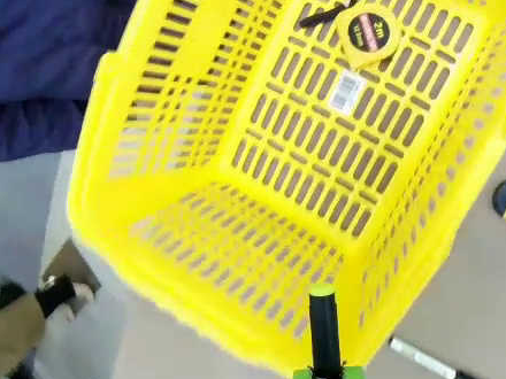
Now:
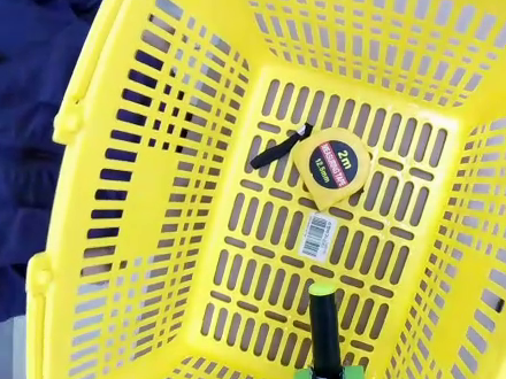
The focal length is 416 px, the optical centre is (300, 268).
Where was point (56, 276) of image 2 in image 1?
[122, 71]
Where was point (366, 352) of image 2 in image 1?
[371, 203]
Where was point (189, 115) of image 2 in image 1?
out of view
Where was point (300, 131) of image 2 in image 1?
[346, 3]
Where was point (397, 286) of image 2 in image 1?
[408, 148]
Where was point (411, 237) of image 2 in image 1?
[427, 108]
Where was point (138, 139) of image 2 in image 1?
out of view
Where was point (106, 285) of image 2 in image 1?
[159, 92]
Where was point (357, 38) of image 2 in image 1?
out of view
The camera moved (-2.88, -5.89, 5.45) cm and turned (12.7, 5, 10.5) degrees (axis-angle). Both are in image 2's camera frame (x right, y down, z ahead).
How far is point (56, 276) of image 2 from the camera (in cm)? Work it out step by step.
Same point in image 1: (122, 71)
Lens distortion: too large to triangulate
Estimated depth: about 20.6 cm
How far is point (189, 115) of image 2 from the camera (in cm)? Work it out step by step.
Same point in image 1: out of view, so can't triangulate
Estimated depth: about 28.1 cm
